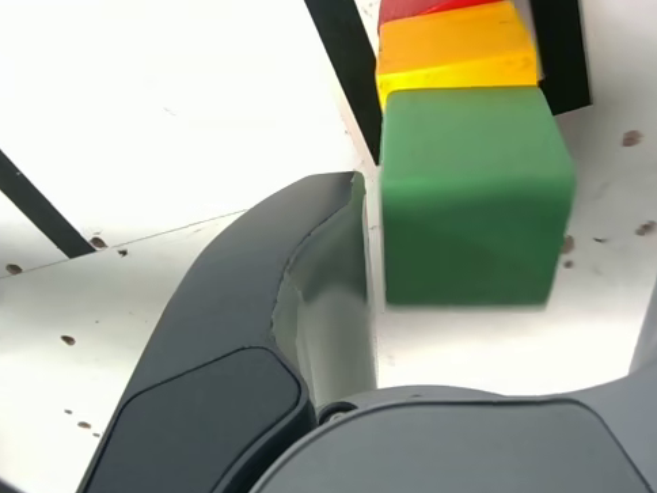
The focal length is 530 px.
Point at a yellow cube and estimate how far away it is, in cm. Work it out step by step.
Location: (478, 45)
Edges: (378, 64), (531, 41)
Span in the image = √((531 − 378)² + (64 − 41)²) = 155 px
Physical span ≈ 4.0 cm
Distance from the camera = focal length × physical span ÷ span in the image = 530 × 4.0 ÷ 155 = 13.7 cm
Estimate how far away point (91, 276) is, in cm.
31.1
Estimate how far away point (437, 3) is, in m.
0.16
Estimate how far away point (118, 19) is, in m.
0.21
